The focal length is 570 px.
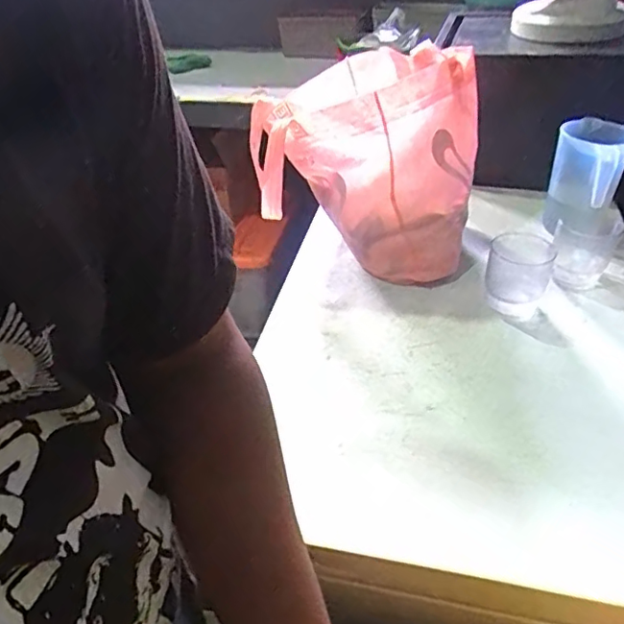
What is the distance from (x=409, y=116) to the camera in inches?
31.23

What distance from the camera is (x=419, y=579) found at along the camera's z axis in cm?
52.0

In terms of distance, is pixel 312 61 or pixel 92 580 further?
pixel 312 61

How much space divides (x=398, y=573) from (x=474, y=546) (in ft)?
0.28

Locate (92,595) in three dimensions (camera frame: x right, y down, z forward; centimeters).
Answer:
(-10.7, 13.9, 27.9)

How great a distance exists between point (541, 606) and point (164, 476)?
36.6 centimetres

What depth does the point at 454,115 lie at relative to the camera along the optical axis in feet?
2.71

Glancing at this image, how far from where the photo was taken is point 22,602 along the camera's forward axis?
24.4 centimetres

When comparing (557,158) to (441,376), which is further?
(557,158)

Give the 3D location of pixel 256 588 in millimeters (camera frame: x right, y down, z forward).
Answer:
(-35, 174, 358)

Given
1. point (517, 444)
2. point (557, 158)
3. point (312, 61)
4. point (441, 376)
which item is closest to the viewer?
point (517, 444)

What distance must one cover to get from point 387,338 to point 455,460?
0.695 ft

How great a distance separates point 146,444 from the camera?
360 mm

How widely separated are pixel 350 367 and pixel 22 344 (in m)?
0.54

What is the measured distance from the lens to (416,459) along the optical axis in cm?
60.9

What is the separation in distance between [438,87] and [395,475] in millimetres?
541

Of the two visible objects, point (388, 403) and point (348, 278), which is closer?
point (388, 403)

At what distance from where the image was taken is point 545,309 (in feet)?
2.67

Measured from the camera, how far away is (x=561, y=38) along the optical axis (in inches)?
44.45

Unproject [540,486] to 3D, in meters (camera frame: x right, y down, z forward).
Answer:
(0.229, 0.175, 0.573)

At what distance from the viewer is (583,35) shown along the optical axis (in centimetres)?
110.4

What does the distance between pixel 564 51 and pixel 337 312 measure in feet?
2.36

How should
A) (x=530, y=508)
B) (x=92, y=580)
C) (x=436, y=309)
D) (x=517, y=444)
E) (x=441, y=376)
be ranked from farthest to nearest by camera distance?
(x=436, y=309) > (x=441, y=376) > (x=517, y=444) > (x=530, y=508) > (x=92, y=580)
